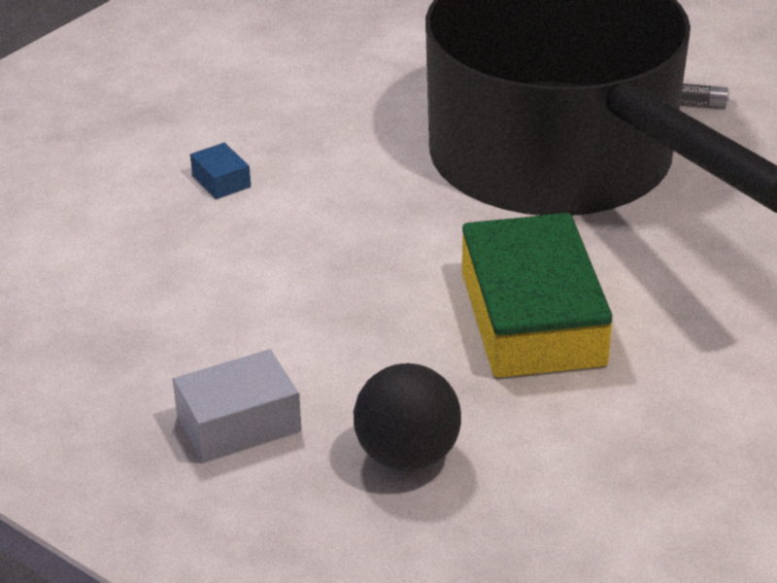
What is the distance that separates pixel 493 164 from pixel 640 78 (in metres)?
0.107

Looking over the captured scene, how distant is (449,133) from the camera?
106.8cm

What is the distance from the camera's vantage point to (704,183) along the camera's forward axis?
1.090m

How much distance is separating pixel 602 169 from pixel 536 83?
0.162m

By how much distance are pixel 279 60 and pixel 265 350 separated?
37.0 centimetres

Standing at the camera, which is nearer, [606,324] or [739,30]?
[606,324]

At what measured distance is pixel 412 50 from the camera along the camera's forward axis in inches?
48.60

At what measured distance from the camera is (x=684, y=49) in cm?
104.0

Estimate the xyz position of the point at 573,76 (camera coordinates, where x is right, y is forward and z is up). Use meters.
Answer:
(0.132, 1.182, 0.153)

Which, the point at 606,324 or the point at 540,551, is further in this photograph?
the point at 606,324

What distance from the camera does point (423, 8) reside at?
4.219 feet

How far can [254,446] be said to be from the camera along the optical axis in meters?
0.896

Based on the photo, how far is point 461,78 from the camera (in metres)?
1.030

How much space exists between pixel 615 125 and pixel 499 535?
0.996 ft

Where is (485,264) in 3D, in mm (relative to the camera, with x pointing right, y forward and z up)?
(56, 960, 15)

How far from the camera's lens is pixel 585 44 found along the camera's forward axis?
3.820 ft

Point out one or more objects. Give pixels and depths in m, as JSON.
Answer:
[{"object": "ball", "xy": [407, 417], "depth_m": 0.842}, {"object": "block", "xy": [237, 405], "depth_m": 0.879}]

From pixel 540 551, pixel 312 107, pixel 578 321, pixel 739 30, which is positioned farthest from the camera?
pixel 739 30
